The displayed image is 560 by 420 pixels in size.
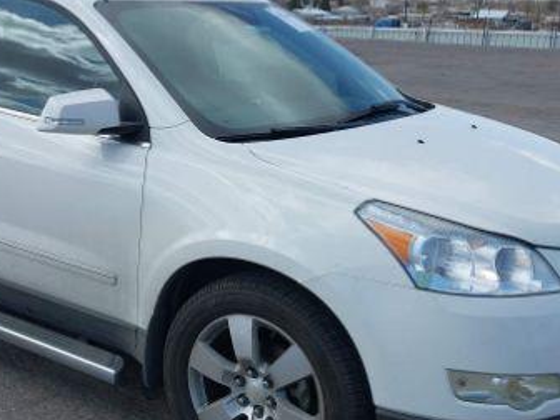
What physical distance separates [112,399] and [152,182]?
1231 millimetres

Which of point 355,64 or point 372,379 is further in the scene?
point 355,64

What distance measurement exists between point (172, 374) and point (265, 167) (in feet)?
2.89

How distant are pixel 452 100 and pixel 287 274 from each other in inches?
636

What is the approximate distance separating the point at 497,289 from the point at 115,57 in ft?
5.85

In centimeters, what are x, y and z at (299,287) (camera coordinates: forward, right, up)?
(321, 7, -27)

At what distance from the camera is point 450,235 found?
10.0 feet

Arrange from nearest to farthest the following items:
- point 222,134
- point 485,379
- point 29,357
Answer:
point 485,379 → point 222,134 → point 29,357

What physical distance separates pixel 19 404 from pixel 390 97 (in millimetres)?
2274

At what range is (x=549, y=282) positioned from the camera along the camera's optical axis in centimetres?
307

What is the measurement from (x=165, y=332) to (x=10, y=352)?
1391mm

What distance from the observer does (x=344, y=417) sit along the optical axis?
3.09 m

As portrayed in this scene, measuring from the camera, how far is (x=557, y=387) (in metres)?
3.03

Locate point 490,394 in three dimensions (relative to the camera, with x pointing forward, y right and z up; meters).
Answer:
(2.96, 0.66, -0.58)

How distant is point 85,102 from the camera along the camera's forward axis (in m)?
3.45

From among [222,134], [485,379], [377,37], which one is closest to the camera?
[485,379]

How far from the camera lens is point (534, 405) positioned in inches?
118

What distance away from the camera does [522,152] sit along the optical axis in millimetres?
3895

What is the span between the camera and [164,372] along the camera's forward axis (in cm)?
360

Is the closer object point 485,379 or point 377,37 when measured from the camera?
point 485,379

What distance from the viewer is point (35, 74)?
4.02 metres

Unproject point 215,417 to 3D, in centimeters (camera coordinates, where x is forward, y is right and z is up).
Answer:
(344, -24, -78)

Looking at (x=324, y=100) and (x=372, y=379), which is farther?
(x=324, y=100)
